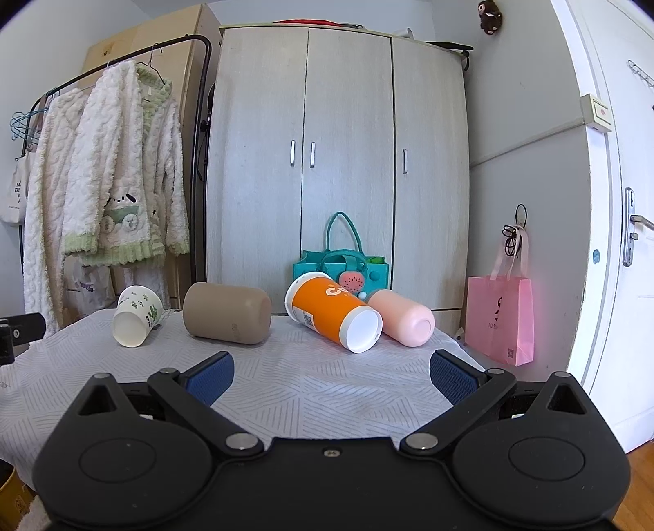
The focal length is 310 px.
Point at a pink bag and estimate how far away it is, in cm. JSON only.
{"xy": [501, 323], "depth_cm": 84.5}
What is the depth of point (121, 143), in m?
0.633
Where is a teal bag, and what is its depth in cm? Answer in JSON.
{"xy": [341, 266], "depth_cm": 91.6}
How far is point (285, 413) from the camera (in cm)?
23.9
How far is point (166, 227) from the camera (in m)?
0.965
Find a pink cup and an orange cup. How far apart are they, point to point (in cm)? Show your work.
Pink cup: pixel (403, 319), depth ~ 38.5 cm
Orange cup: pixel (333, 313), depth ~ 38.0 cm
Difference across the image ~ 9.0 cm
Depth difference = 38.5 - 38.0 = 0.5 cm
Straight-line distance = sqrt(difference across the image**2 + depth difference**2) = sqrt(9.0**2 + 0.5**2) = 9.0 cm
